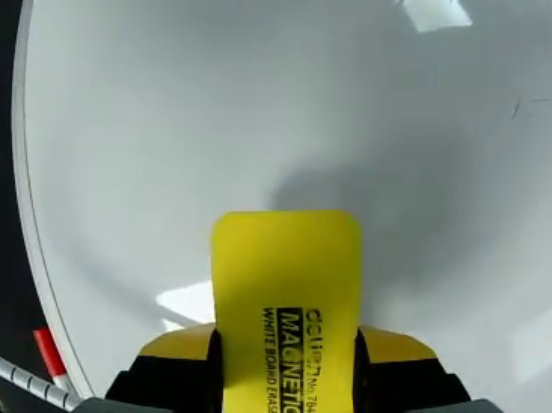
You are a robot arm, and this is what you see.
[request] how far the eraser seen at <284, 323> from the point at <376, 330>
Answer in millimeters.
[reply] Around 31 mm.
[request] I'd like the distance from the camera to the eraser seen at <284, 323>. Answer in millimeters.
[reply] Around 93 mm.
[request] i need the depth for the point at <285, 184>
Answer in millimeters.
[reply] Around 163 mm.
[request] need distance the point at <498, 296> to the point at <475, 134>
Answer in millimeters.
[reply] Around 98 mm.
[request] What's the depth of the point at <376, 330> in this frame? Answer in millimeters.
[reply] Around 96 mm.
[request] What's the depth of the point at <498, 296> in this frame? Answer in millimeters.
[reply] Around 151 mm.
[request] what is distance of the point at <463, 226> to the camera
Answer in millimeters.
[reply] Around 155 mm.
